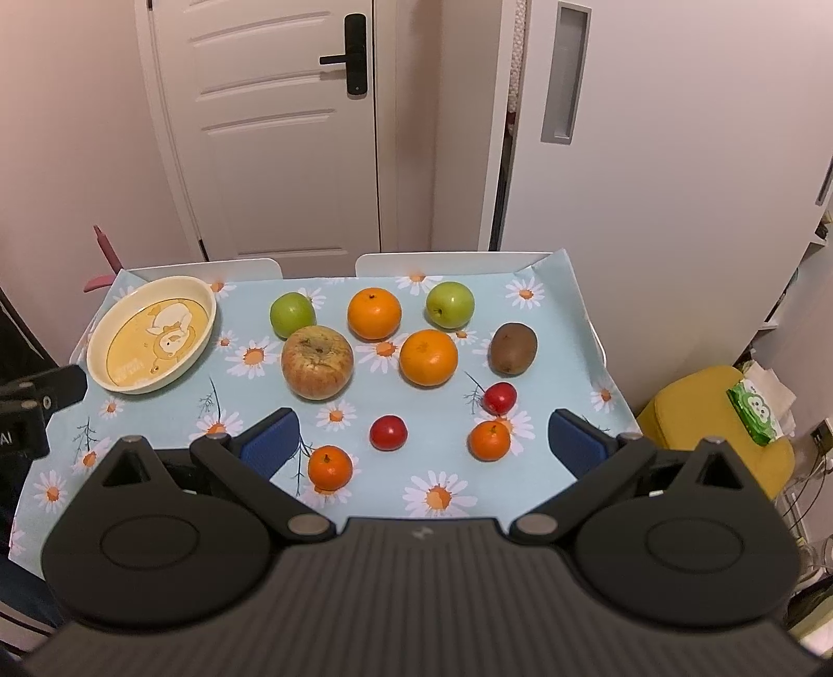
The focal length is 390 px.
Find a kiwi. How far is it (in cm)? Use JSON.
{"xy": [512, 348], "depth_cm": 39.3}
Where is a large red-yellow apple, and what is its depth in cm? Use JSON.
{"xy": [317, 361], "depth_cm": 34.4}
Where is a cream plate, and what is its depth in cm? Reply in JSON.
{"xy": [98, 333], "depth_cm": 39.1}
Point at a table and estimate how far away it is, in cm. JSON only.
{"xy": [572, 292], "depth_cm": 44.5}
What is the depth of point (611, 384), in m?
0.365
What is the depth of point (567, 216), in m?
0.551
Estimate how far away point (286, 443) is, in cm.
11.9
